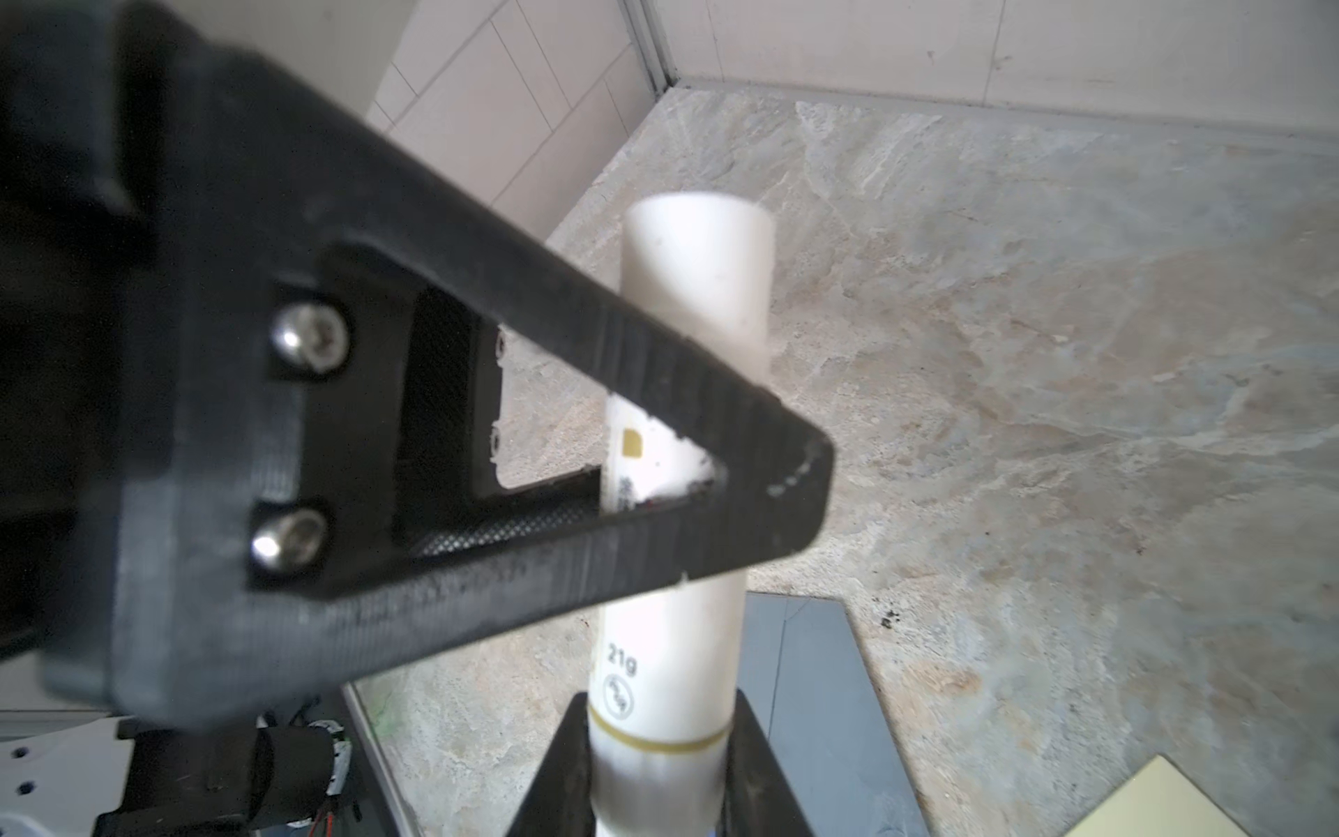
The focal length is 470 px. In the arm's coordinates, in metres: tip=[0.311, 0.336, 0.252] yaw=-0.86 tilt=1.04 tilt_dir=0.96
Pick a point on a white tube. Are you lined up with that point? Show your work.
White tube: pixel (699, 242)
Going straight down, the gripper lands at: (790, 732)
Error right in the image ≈ 0.033 m (measured parallel to the ground, though from here the point appears left of the landing spot)
Error up in the image ≈ 0.054 m
Image right, in the arm's axes = (cos(yaw), sin(yaw)) = (cos(-0.86), sin(-0.86)) = (0.652, -0.758)
Image up, in the arm's axes = (-sin(yaw), cos(yaw)) = (0.758, 0.652)
Move = error right × image right + error up × image up = 0.033 × (0.652, -0.758) + 0.054 × (0.758, 0.652) = (0.062, 0.010) m
Goal = tip + move = (0.311, 0.336) + (0.062, 0.010) = (0.373, 0.346) m
Distance to move = √(0.062² + 0.010²) = 0.063 m
Lined up (within 0.02 m)? 0.063 ≥ 0.02, so no
